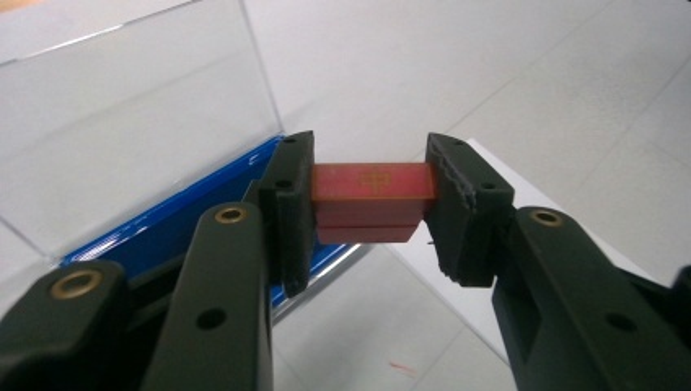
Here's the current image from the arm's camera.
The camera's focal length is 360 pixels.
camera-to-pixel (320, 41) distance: 11.6 inches.
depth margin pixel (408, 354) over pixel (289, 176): 3.6 inches.
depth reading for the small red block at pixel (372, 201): 4.0 inches.
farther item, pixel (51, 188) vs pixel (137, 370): Pixel (51, 188).
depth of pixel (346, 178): 4.1 inches.
